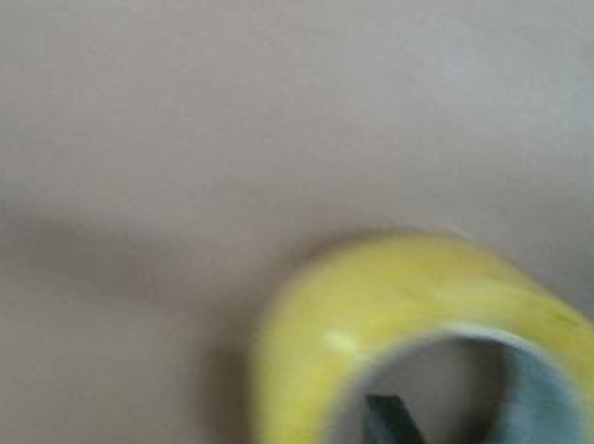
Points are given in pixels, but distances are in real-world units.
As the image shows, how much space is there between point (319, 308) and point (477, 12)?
4.31 inches

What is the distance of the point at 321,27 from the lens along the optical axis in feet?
0.788

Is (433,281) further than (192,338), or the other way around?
(192,338)

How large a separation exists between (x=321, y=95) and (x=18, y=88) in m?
0.101

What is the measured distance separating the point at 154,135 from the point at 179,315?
64mm

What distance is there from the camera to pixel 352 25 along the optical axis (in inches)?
9.50

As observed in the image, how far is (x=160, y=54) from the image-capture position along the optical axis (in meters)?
0.235

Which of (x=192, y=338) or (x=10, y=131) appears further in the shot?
(x=192, y=338)

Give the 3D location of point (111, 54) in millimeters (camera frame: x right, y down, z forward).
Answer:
(-61, -55, 232)

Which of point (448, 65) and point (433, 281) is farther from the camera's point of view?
point (448, 65)

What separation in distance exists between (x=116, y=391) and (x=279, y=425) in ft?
0.224

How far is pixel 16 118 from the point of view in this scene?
23.3 centimetres

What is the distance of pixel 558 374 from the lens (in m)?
0.234

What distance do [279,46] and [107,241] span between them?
88 mm

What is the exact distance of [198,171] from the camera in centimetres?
24.6

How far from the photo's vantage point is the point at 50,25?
0.227 m

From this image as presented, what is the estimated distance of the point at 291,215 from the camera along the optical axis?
0.833ft

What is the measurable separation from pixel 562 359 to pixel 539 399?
0.036m

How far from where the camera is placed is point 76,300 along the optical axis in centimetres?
25.1

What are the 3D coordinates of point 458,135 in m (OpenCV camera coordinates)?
(0.053, -0.029, 0.255)

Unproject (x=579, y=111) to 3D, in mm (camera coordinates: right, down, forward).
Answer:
(94, -38, 259)
